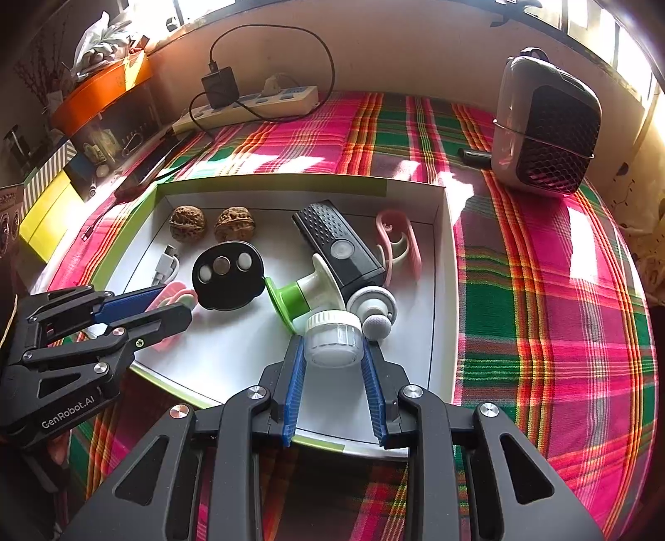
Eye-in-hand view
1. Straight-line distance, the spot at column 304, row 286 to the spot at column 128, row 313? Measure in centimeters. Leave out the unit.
12.0
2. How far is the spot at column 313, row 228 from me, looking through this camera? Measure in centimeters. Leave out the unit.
14.7
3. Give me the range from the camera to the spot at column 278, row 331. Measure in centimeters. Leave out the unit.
14.0
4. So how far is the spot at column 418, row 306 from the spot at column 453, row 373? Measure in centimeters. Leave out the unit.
5.6
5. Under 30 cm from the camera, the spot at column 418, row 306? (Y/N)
Y
